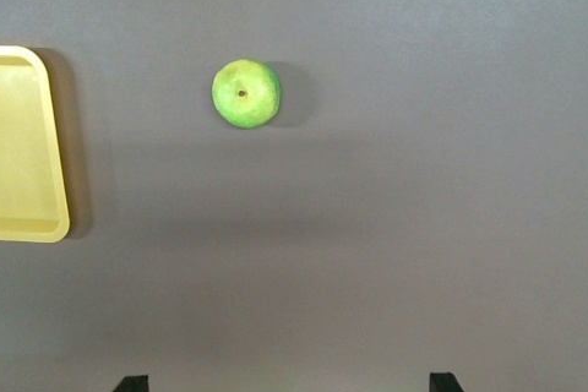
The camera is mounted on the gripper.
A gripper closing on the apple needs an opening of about 77 millimetres.
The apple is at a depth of 534 millimetres.
